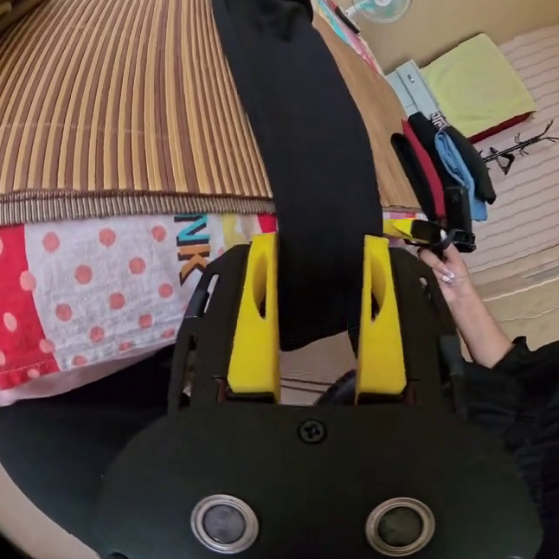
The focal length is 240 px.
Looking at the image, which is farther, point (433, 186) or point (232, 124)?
point (433, 186)

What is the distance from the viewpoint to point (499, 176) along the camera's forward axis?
5.997ft

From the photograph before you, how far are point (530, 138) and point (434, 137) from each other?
2.298 m

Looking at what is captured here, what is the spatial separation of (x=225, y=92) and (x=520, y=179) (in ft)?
10.386

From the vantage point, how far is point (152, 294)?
179 millimetres

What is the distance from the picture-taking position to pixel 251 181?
0.790 feet

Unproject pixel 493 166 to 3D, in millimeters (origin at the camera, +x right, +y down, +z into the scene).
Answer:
(2377, -1206, 1831)

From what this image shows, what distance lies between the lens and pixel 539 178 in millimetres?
1490

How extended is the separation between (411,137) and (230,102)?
2.924ft

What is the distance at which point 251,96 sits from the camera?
0.240 m

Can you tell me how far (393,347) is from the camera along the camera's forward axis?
0.071 meters

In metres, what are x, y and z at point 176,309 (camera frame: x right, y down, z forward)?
(-0.087, 0.027, 0.200)

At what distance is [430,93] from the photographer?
1691 mm

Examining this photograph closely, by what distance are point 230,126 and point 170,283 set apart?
17.7cm

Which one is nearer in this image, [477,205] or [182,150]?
[182,150]

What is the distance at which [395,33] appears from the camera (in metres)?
1.329

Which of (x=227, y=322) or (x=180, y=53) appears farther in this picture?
(x=180, y=53)

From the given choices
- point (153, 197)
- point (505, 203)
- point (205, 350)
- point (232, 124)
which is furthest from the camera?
point (505, 203)

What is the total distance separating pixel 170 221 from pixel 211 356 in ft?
0.452

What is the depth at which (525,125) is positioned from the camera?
53.71 inches

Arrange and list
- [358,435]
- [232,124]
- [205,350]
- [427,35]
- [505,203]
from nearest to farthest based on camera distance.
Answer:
[358,435]
[205,350]
[232,124]
[427,35]
[505,203]

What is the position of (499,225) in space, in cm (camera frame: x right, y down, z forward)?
(253.0, -54.4, 202.1)

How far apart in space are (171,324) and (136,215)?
3.71 inches
